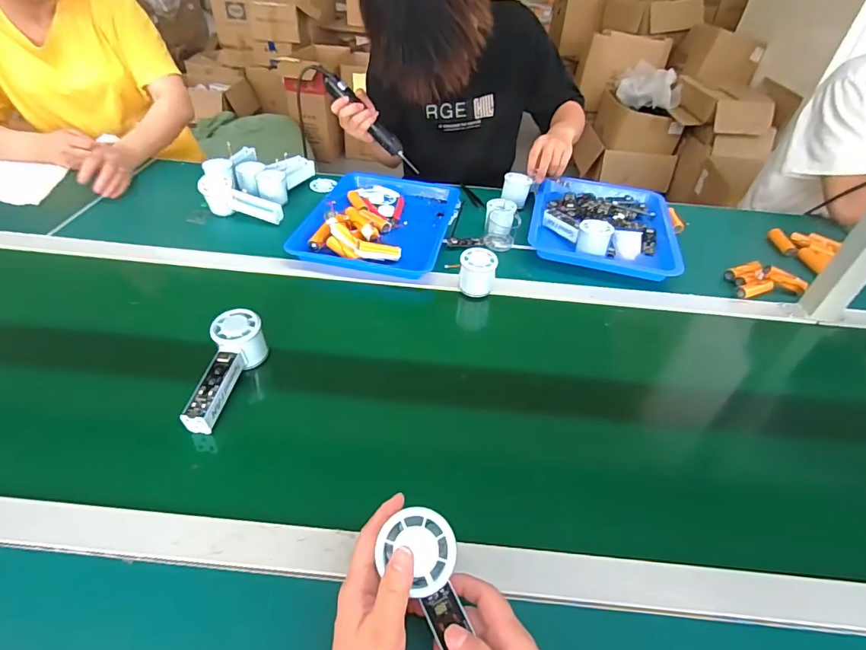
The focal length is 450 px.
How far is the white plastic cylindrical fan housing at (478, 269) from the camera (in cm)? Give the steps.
Opposite edges: (478, 247), (478, 298)
Real size ≈ 8.1 cm
Size in pixels = 298 − 247 = 51 px
Depth = focal length × real size ÷ size in pixels = 450 × 8.1 ÷ 51 = 71.5 cm
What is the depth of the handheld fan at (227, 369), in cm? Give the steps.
Opposite edges: (249, 309), (207, 434)
Real size ≈ 15.8 cm
Size in pixels = √((249 − 207)² + (434 − 309)²) = 132 px
Depth = focal length × real size ÷ size in pixels = 450 × 15.8 ÷ 132 = 53.9 cm
